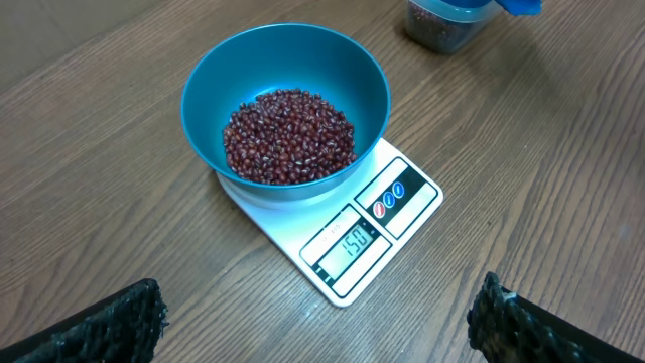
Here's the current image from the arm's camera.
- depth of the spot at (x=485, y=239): 31.6 centimeters
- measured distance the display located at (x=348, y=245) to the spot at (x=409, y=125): 16.6 centimeters
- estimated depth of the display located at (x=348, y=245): 29.4 centimeters
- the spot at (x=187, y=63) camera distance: 42.2 centimeters
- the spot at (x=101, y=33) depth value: 44.6 centimeters
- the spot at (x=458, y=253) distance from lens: 31.0 centimeters
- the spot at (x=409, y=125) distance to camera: 37.7 centimeters
